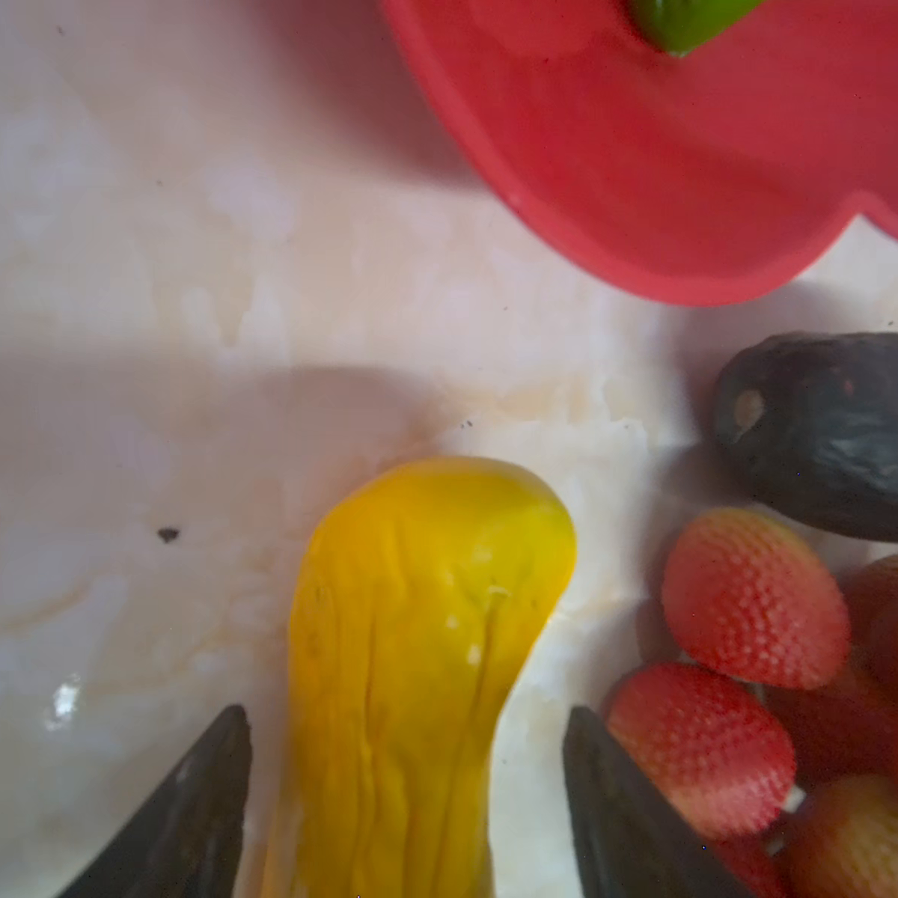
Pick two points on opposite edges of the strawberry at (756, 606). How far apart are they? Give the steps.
True span ≈ 3.5 cm
Edge pixels: (735, 677), (782, 525)
Apparent span = sqrt((782 - 735)^2 + (677 - 525)^2) = 159 px
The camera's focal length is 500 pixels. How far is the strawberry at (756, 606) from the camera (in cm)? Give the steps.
Depth = focal length * true span / apparent span = 500 * 3.5 / 159 = 11.0 cm
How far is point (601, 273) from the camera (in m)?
0.065
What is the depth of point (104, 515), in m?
0.094
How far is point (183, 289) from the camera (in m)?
0.095
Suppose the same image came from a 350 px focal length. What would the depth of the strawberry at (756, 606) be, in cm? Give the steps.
Depth = focal length * true span / apparent span = 350 * 3.5 / 159 = 7.7 cm
